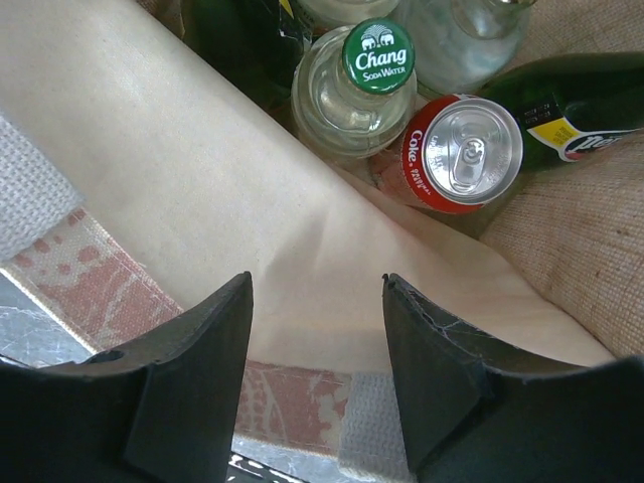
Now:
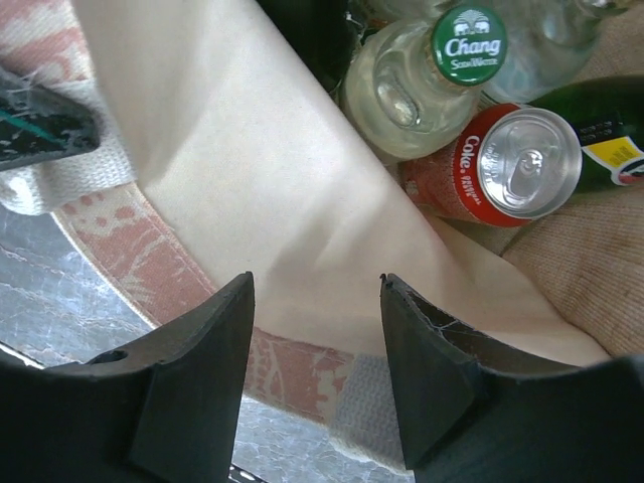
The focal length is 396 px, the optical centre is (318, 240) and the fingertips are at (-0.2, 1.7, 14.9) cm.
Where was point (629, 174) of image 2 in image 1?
[574, 151]
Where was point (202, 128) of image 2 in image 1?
[148, 156]
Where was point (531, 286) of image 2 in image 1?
[508, 265]
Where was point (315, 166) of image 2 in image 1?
[266, 177]
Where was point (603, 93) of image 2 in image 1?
[536, 77]
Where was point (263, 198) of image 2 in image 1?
[224, 218]
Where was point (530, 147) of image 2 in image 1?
[472, 136]
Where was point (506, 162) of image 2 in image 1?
[449, 152]
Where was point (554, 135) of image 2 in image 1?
[495, 122]
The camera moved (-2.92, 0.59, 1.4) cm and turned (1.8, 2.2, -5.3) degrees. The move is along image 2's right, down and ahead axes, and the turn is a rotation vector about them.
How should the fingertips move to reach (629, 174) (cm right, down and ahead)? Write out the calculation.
Match in image 1: (574, 151)
Lens distortion: small
Corrected for the turn = (574, 151) rotated by (-1.8, -2.2, 5.3) degrees = (558, 188)
Parallax in x = 558 - 629 = -71 px
Pixels from centre = 558 - 318 = 240 px
Depth = (focal length × move right - pixels from centre × move ahead) / parallax = (396 × (-2.92) - 240 × 1.4) / (-71) = (-1156.32 - 336) / (-71) = -1492.32 / (-71) = 21.0 cm
Right of the camera ≈ 16.8 cm
Down from the camera ≈ -3.6 cm
From the fingertips = (right, down, depth) - fingertips = (16.8, -3.6, 21.0) - (-0.2, 1.7, 14.9) = (17.0, -5.3, 6.1) cm
Is that point where the fingertips would close? no
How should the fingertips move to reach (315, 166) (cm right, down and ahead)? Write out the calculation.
Match in image 1: (266, 177)
Lens distortion: small
Corrected for the turn = (266, 177) rotated by (-1.8, -2.2, 5.3) degrees = (256, 184)
Parallax in x = 256 - 315 = -59 px
Pixels from centre = 256 - 318 = -62 px
Depth = (focal length × move right - pixels from centre × move ahead) / parallax = (396 × (-2.92) - (-62) × 1.4) / (-59) = (-1156.32 - (-86.8)) / (-59) = -1069.52 / (-59) = 18.1 cm
Right of the camera = (x - centre x) × depth / focal length = (315 - 318) × 18.1 / 396 = -0.1 cm
Down from the camera = (y - centre y) × depth / focal length = (166 - 240) × 18.1 / 396 = -3.4 cm
From the fingertips = (right, down, depth) - fingertips = (-0.1, -3.4, 18.1) - (-0.2, 1.7, 14.9) = (0.1, -5.1, 3.2) cm
Is that point where the fingertips would close? no
